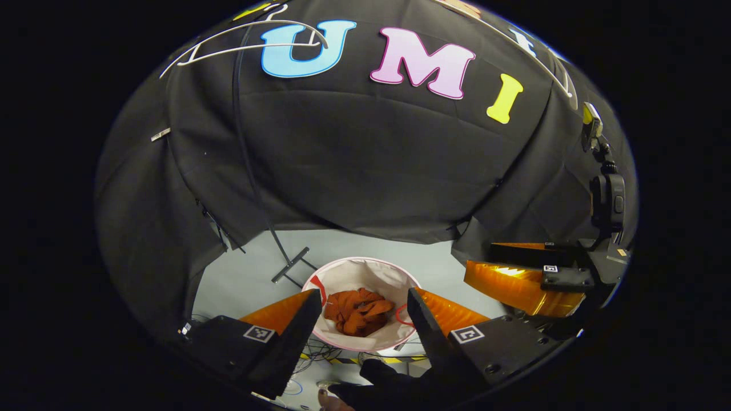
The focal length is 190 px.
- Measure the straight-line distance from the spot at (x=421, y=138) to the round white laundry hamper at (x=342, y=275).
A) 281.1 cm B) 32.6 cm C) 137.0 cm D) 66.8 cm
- D
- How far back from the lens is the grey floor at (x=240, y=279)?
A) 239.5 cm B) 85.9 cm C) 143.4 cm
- B
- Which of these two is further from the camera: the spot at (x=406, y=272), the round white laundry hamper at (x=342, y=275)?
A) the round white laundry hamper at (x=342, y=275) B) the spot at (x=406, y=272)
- A
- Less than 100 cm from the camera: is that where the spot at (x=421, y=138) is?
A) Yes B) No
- A
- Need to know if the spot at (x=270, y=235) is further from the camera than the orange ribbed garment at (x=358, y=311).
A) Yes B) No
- A
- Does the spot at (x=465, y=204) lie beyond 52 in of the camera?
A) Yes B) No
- B
